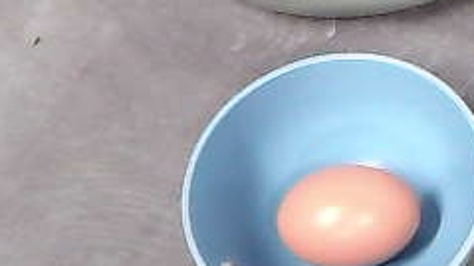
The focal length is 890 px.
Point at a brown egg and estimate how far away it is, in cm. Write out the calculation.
Position in the image: (346, 217)
Endpoints: (278, 217), (421, 217)
Span in pixels = 421 − 278 = 143 px
Physical span ≈ 5.8 cm
Distance from the camera = focal length × physical span / span in pixels = 890 × 5.8 / 143 = 36.1 cm
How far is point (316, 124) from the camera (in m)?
0.396
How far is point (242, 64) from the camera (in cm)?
45.9
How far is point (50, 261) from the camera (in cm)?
43.2
